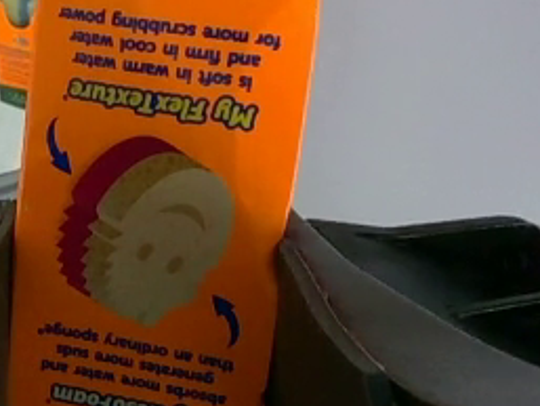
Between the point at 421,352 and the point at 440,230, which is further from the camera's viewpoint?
the point at 440,230

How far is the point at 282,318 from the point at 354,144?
76.7cm

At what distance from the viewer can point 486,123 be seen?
2.844ft

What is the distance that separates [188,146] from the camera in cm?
11.7

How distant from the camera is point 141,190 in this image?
118 mm

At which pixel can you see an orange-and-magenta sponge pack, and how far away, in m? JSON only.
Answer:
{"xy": [173, 154], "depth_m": 0.117}

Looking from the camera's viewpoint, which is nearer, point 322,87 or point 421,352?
point 421,352

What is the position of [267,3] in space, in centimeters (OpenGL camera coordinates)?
(0.0, 2.7, -11.2)

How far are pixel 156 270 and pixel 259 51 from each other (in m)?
0.035

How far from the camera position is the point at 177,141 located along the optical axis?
0.116m

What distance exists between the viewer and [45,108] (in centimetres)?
11.4

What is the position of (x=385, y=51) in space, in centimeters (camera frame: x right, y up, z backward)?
(11.6, 15.5, -85.7)

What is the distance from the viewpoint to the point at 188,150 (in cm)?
11.7

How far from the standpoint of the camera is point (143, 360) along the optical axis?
12.5cm

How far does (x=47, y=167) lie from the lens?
11.7cm

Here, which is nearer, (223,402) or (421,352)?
(421,352)

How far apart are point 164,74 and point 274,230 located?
2.7 centimetres
